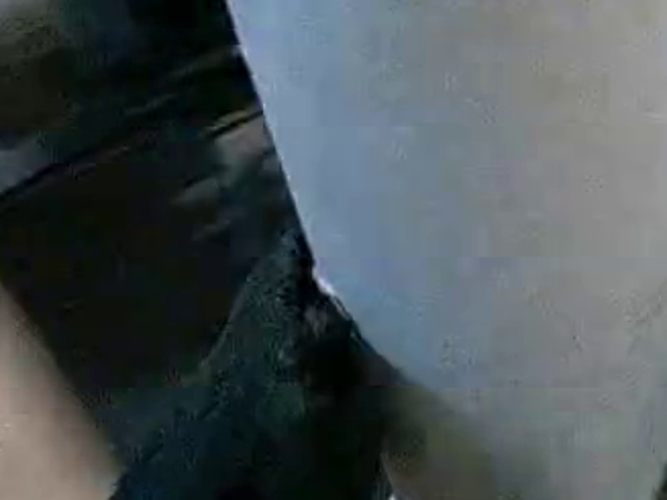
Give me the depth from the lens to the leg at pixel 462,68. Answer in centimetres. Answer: 6.0 cm
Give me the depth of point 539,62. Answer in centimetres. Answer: 6.0 cm
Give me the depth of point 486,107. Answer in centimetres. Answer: 6.2 cm
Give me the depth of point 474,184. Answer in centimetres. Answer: 6.5 cm
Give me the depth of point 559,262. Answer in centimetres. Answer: 6.9 cm
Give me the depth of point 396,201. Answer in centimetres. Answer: 6.8 cm
